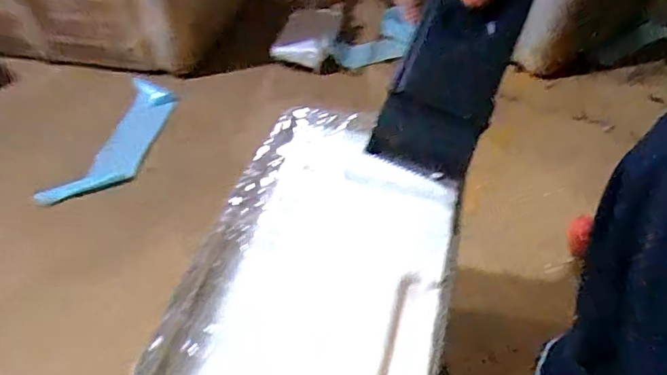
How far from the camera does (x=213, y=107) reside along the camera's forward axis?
96.6 centimetres

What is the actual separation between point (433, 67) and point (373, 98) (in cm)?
85.3

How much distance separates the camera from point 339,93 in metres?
1.09

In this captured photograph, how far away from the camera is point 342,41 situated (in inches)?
42.83

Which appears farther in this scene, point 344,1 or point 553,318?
point 344,1

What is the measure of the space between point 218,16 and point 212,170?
0.37 m

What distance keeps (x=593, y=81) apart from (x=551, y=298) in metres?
0.48

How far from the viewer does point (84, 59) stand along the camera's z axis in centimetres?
100.7

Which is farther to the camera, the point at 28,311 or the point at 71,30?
the point at 71,30

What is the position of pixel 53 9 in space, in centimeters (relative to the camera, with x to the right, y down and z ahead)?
(-50.9, -32.4, 92.4)

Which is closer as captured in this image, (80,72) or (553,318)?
(553,318)

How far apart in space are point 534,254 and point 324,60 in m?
0.58

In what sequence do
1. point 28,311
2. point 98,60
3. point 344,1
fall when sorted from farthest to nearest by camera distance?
point 344,1 > point 98,60 > point 28,311

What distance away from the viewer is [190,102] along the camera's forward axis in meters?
0.94

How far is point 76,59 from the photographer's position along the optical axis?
3.318 feet

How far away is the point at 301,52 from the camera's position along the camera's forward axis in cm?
102.0

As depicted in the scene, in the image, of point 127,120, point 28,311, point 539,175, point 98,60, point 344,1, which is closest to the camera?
point 28,311

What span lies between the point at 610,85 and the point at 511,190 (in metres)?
0.34

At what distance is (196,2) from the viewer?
0.98m

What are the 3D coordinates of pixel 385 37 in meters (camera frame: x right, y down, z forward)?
(0.118, -0.341, 1.158)

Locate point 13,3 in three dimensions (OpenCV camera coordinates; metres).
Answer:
(-0.583, -0.335, 0.926)

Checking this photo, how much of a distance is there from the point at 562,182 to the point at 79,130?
95.1 cm

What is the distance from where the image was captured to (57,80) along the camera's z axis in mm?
1049
